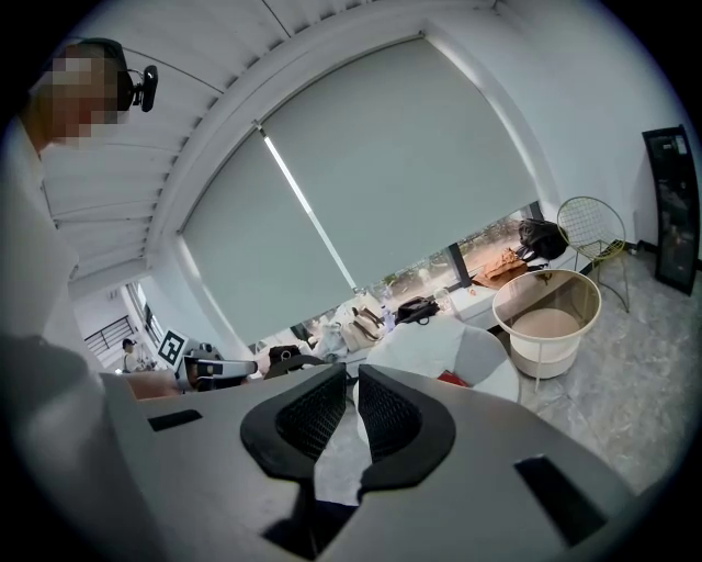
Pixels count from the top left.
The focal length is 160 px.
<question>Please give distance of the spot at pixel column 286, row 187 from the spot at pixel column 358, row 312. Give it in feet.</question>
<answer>3.8 ft</answer>
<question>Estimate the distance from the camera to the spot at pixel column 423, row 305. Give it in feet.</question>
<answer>Looks like 3.4 ft.</answer>
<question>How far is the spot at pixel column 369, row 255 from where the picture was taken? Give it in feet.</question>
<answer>Roughly 4.0 ft.</answer>
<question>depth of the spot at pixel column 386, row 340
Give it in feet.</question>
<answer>Its depth is about 3.4 ft.</answer>
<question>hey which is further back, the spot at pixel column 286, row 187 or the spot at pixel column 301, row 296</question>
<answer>The spot at pixel column 301, row 296 is the more distant one.</answer>
